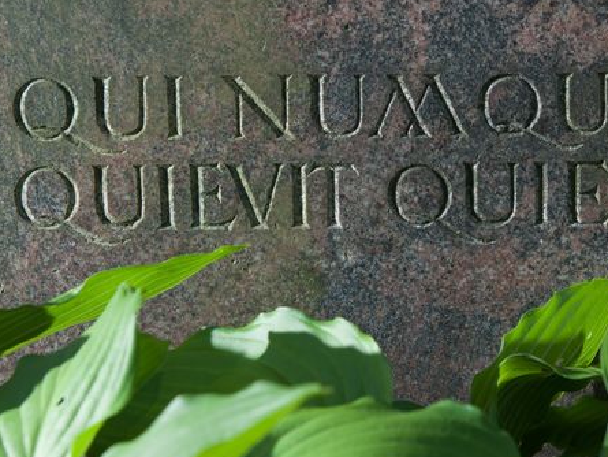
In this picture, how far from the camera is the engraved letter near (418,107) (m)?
1.163 m.
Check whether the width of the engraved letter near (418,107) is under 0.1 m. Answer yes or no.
Yes.
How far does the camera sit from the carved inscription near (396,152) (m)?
1.169 m.
